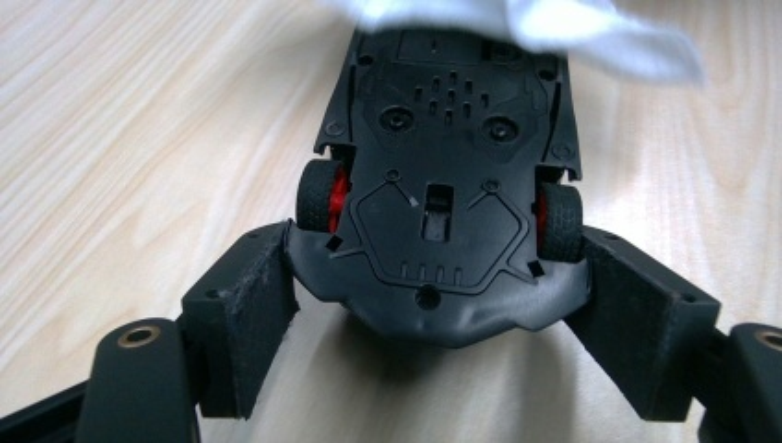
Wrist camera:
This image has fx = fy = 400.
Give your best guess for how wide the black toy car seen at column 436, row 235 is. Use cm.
Around 5.8 cm.

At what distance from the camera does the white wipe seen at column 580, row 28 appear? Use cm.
Around 9.6 cm.

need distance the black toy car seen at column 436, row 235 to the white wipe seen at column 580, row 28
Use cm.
Around 6.3 cm.

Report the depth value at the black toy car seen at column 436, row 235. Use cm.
Around 8.0 cm.

